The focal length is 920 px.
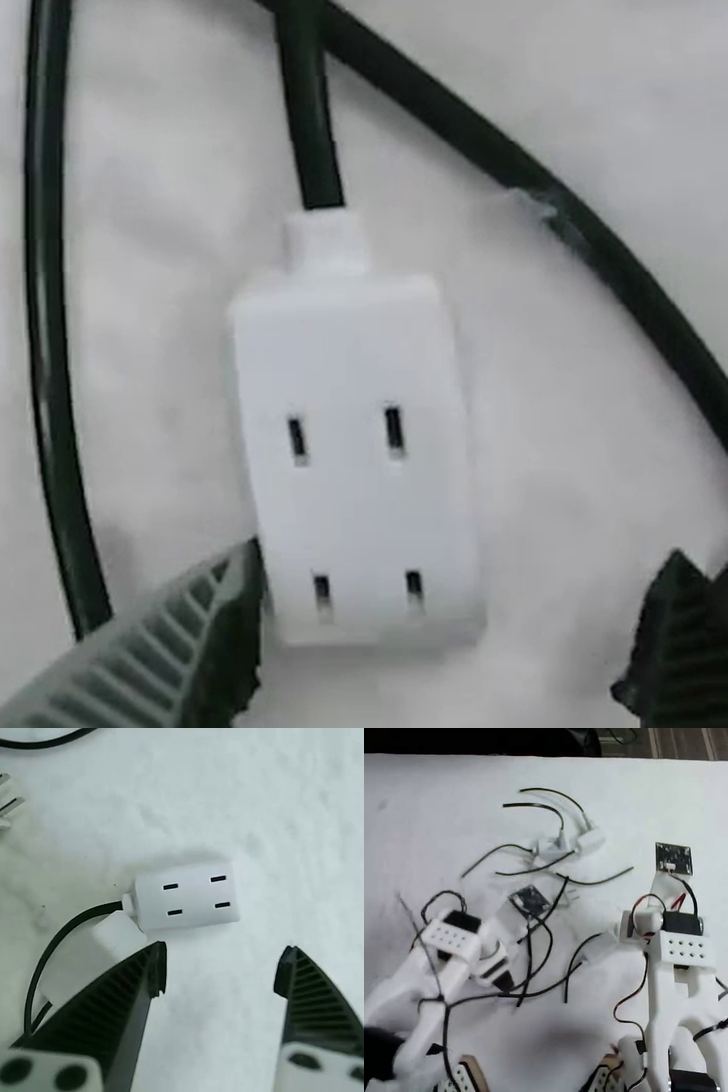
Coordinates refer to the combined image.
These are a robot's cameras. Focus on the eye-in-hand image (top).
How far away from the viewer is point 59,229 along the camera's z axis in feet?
0.41

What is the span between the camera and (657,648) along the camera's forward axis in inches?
4.07

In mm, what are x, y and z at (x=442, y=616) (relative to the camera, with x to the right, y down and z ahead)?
(11, 36, 132)

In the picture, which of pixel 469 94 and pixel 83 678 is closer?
pixel 83 678

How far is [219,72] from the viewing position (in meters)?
0.12

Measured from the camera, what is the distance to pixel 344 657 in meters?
0.14

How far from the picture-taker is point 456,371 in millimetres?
123

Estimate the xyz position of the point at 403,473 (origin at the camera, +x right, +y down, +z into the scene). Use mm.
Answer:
(5, 15, 126)

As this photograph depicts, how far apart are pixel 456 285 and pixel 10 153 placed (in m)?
0.06

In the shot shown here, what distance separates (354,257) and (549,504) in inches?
1.84

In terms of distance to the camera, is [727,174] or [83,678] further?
[727,174]

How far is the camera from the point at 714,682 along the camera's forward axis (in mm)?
98

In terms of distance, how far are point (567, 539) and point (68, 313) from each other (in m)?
0.08

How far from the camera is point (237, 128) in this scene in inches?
4.85

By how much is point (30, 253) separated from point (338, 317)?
1.68 inches

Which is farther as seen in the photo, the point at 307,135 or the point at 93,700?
the point at 307,135

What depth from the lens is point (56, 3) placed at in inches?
4.59
